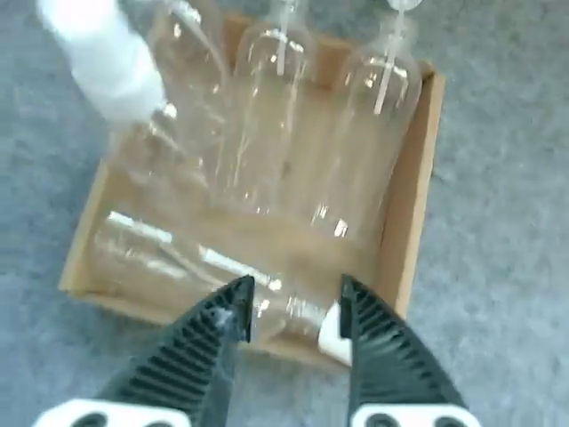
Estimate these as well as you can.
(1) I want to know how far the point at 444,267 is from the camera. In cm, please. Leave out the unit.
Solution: 23.1
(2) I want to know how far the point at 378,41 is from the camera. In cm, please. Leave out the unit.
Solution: 26.2
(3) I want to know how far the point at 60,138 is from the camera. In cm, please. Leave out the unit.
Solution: 23.4
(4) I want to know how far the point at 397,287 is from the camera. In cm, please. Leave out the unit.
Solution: 18.5
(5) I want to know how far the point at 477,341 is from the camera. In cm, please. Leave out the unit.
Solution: 22.3
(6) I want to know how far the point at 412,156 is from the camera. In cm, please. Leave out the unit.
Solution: 21.6
